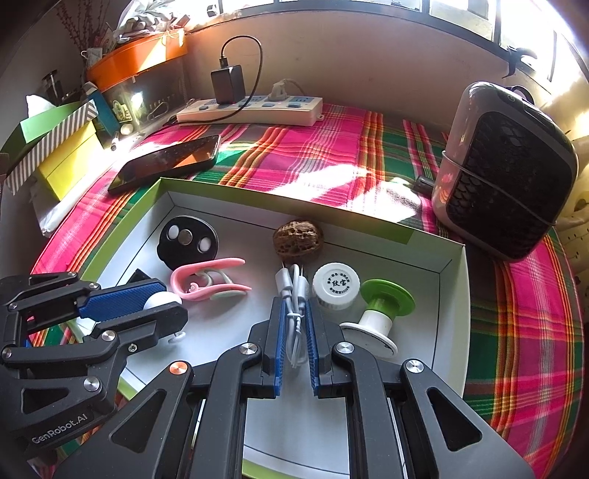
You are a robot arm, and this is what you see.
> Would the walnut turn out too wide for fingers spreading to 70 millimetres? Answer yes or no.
No
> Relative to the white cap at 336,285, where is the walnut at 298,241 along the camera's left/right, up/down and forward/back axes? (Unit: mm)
left by 21, then up by 24, then forward by 10
